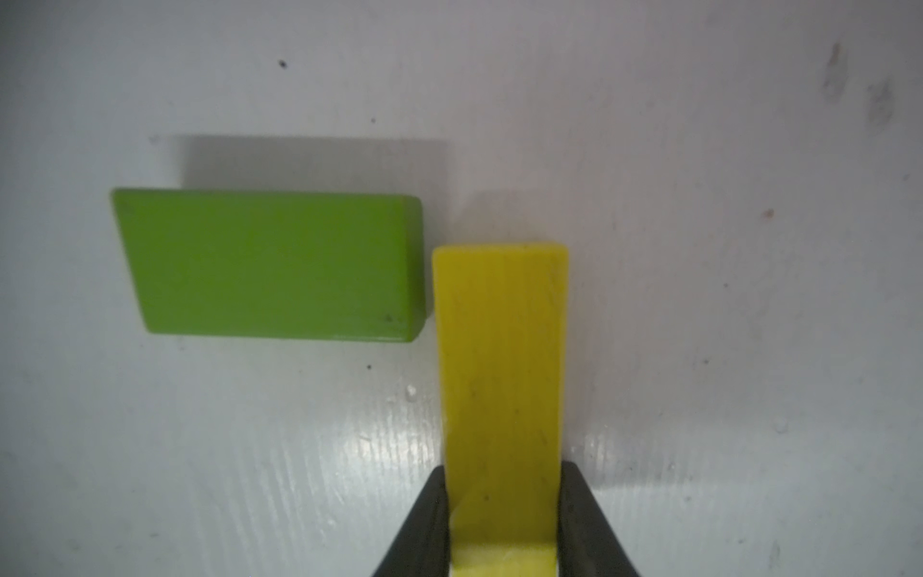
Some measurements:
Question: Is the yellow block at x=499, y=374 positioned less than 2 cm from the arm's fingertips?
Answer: No.

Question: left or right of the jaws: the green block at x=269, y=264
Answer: Left.

